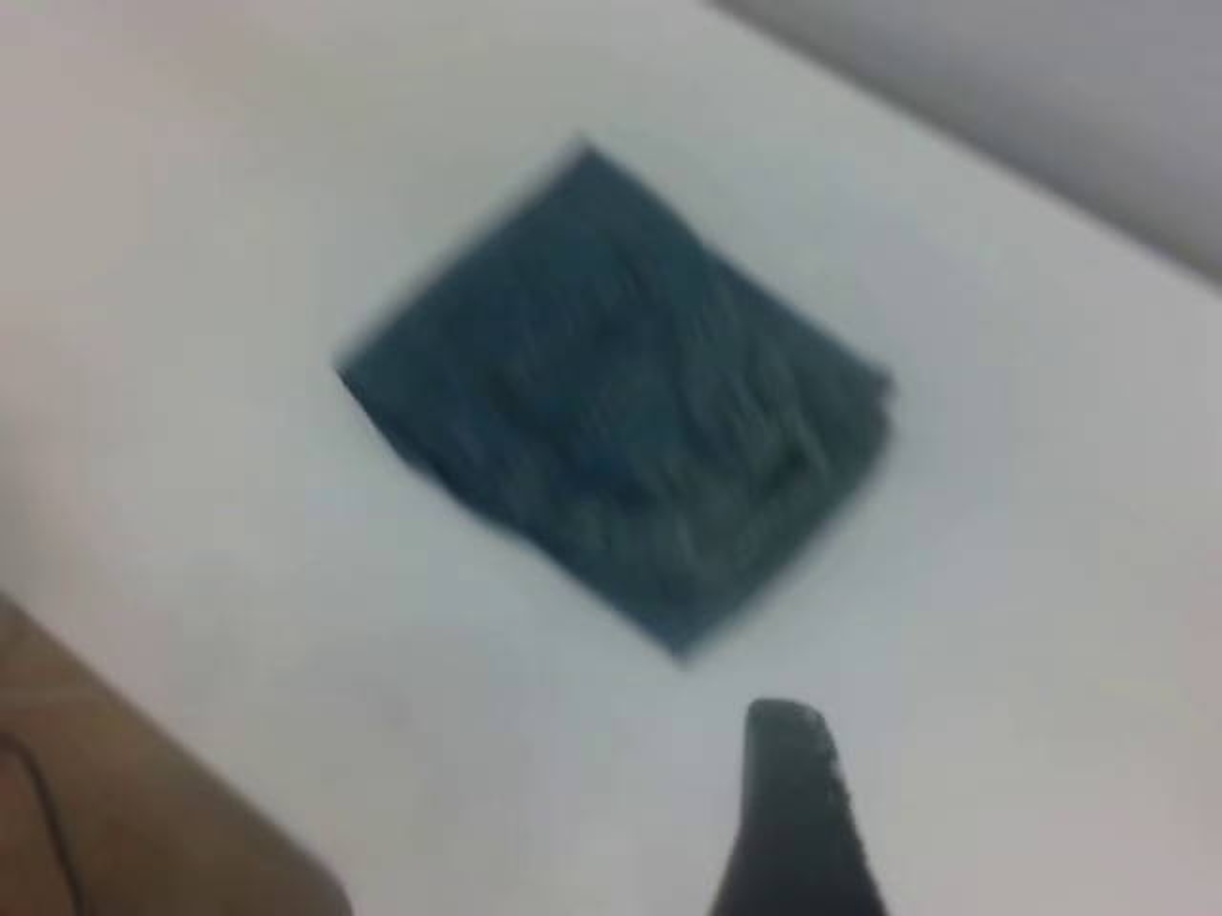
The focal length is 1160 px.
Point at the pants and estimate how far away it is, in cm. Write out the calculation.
Position in the image: (613, 401)
Edges: (450, 263), (805, 543)
Size in pixels = sqrt((805 - 450)^2 + (543 - 263)^2) = 452 px
True size: about 26.2 cm
Distance from the camera = focal length * true size / size in pixels = 1160 * 26.2 / 452 = 67.2 cm
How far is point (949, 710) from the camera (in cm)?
59.6
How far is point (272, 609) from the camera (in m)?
0.62
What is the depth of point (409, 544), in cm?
63.2
